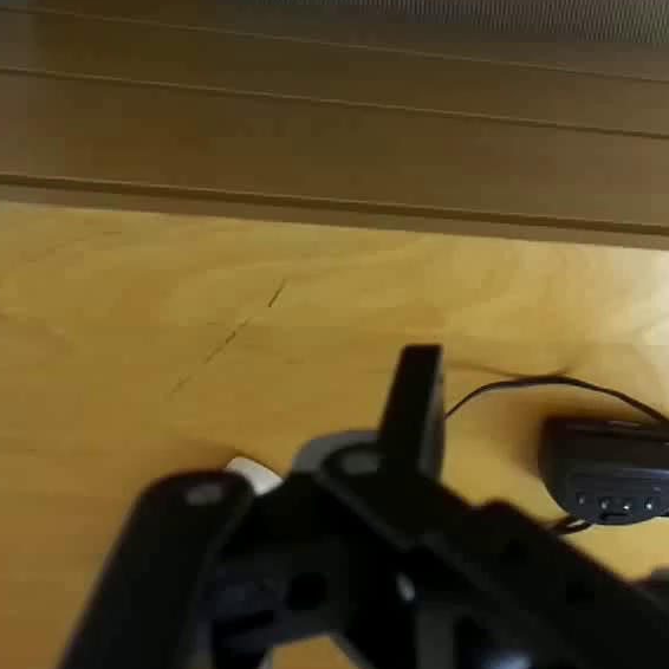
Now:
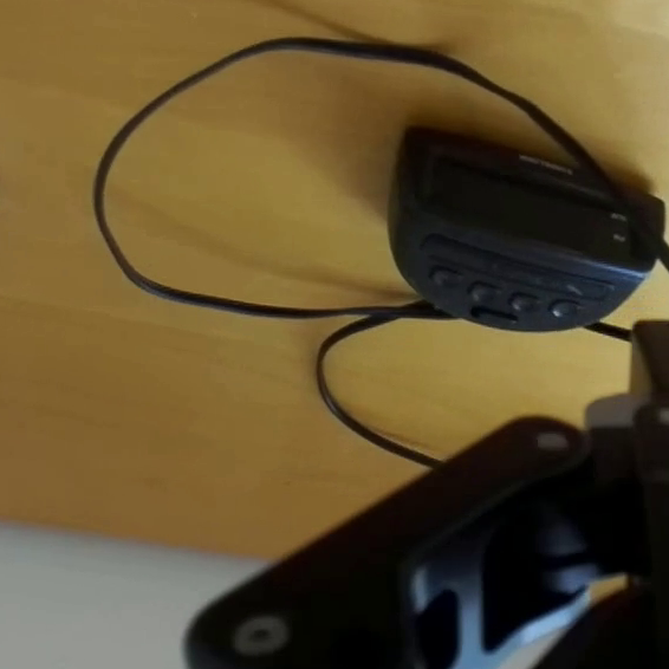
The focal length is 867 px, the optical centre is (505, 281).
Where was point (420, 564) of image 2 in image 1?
on the gripper
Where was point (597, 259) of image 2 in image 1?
[667, 469]
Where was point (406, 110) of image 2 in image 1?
[541, 409]
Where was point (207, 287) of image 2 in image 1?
hidden
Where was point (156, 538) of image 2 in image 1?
out of view
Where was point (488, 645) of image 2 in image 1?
on the gripper
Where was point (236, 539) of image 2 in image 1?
out of view
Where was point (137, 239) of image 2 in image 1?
hidden
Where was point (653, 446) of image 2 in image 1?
on the gripper
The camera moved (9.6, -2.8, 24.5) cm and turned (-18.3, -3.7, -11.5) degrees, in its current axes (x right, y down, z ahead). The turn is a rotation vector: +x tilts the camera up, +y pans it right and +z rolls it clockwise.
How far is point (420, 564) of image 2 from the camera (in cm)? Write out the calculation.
In image 1: it moves with the camera, so can't triangulate
Depth by eye ≈ 9.5 cm
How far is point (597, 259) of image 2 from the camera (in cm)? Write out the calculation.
In image 1: (667, 469)
Lens distortion: small
Corrected for the turn = (667, 469) rotated by (18.3, 3.7, 11.5) degrees = (708, 225)
Shift in x = 708 - 597 = 111 px
Pixels from centre = 708 - 505 = 203 px
Depth = (focal length · move right - pixels from centre · move ahead) / shift = (867 · 9.6 - 203 · 24.5) / 111 = (8323.2 - 4973.5) / 111 = 3349.7 / 111 = 30.2 cm
